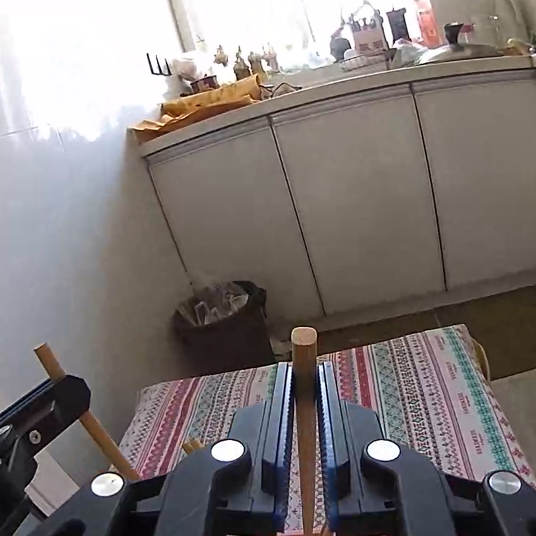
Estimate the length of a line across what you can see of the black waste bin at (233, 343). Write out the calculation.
Physical size ≈ 26.0 cm
Edges: (177, 334), (265, 320)
Size in the image = √((265 - 177)² + (334 - 320)²) = 89 px
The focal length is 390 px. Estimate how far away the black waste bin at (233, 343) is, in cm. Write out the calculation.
Depth = focal length · physical size / size in the image = 390 · 26.0 / 89 = 113.9 cm
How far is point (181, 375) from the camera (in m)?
1.079
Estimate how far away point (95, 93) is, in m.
0.860
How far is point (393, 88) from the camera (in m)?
0.971
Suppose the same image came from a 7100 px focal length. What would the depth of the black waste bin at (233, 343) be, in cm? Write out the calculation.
Depth = focal length · physical size / size in the image = 7100 · 26.0 / 89 = 2074.2 cm
